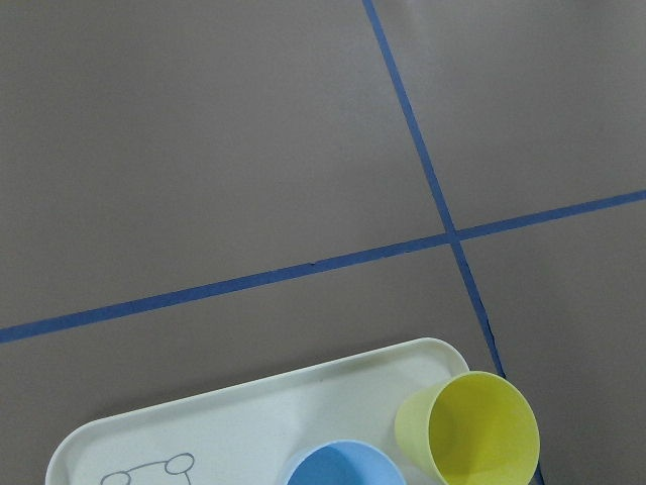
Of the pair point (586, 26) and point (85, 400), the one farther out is point (586, 26).
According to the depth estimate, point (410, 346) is 0.378 m from the camera.
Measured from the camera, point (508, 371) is 0.396 m away.
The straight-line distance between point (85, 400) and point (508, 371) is 0.328 m.
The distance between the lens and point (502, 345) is 0.402 m.
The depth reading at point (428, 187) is 0.434 m.
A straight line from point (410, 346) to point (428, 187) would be 0.148 m long.
